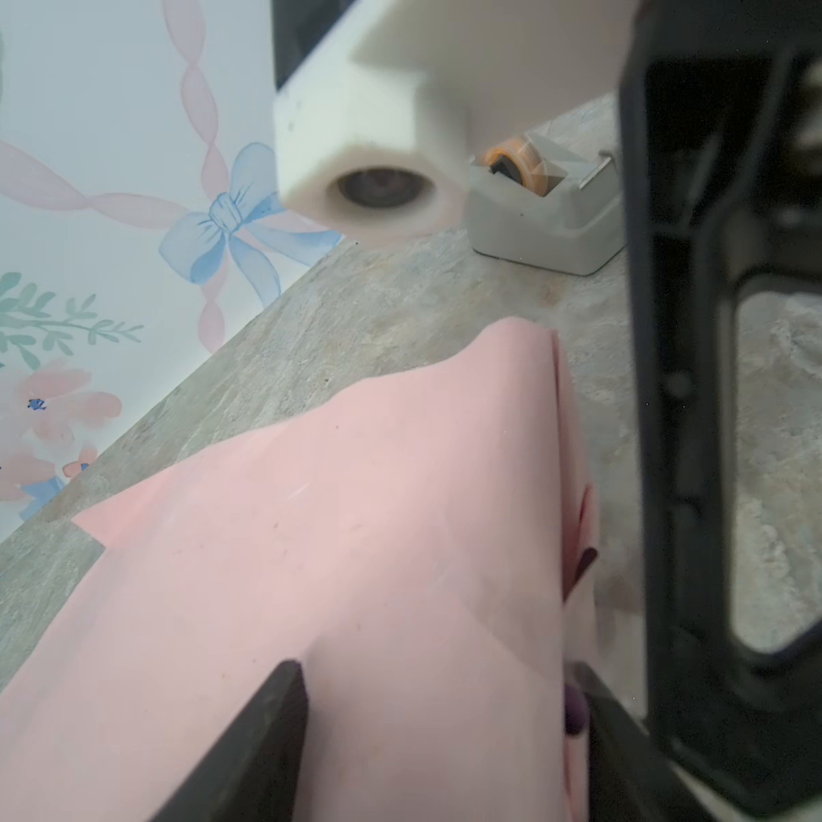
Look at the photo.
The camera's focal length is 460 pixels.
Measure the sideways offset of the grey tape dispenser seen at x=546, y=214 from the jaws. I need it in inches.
2.3 inches to the right, approximately.
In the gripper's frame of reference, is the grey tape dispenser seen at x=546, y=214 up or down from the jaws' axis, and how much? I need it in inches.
It's 2.6 inches up.
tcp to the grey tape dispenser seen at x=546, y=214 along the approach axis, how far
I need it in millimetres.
Estimated 213 millimetres.
